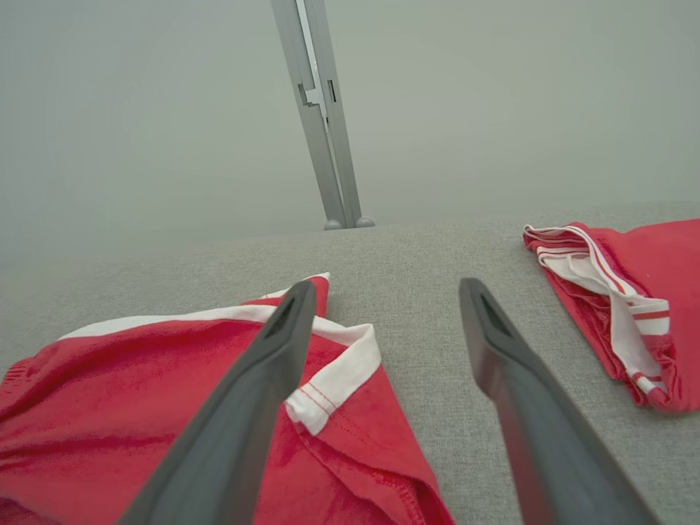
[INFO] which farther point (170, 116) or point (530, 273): point (170, 116)
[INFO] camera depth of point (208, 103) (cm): 67.2
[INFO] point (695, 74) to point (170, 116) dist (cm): 90.6
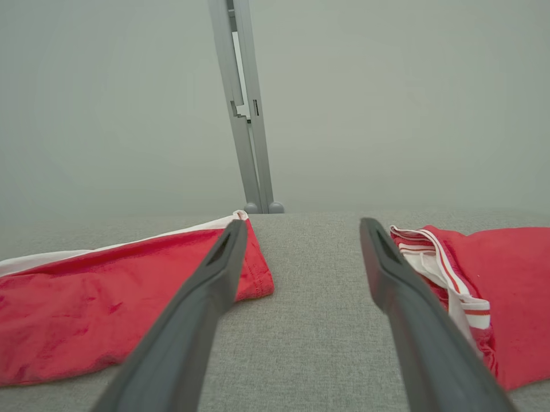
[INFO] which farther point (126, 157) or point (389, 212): point (126, 157)
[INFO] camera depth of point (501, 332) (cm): 18.3
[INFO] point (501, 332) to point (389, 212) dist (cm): 24.4
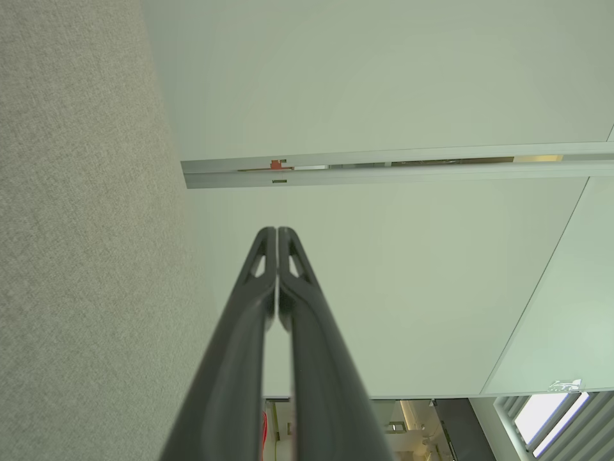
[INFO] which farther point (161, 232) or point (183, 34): point (183, 34)
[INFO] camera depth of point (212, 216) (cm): 80.2
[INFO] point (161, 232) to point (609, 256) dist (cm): 111.2
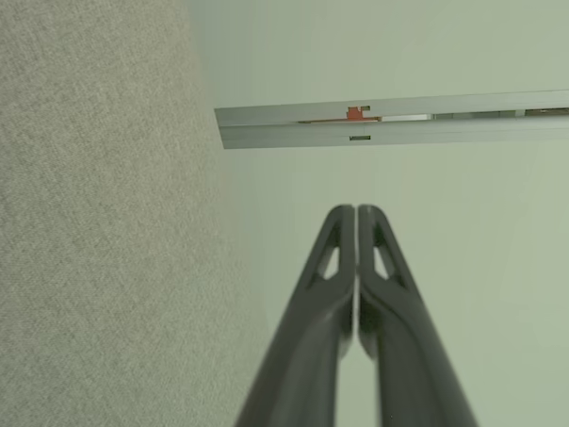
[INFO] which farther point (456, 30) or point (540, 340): point (540, 340)
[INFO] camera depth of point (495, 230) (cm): 72.7
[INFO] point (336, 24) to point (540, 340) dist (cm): 69.8
